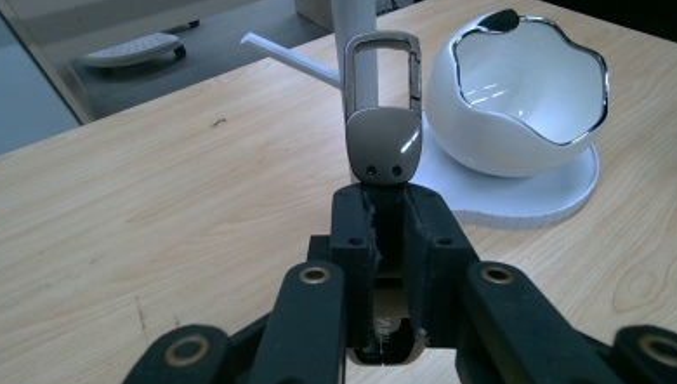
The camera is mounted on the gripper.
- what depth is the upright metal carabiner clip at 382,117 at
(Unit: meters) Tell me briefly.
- The upright metal carabiner clip at 382,117 lies at roughly 0.107 m from the camera.
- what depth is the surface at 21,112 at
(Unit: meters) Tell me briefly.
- The surface at 21,112 lies at roughly 1.205 m from the camera.
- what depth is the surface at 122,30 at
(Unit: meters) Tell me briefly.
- The surface at 122,30 lies at roughly 1.286 m from the camera.
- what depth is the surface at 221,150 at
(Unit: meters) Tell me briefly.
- The surface at 221,150 lies at roughly 0.384 m from the camera.
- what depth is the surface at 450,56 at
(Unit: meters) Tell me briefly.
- The surface at 450,56 lies at roughly 0.268 m from the camera.
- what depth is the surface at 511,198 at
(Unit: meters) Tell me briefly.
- The surface at 511,198 lies at roughly 0.292 m from the camera.
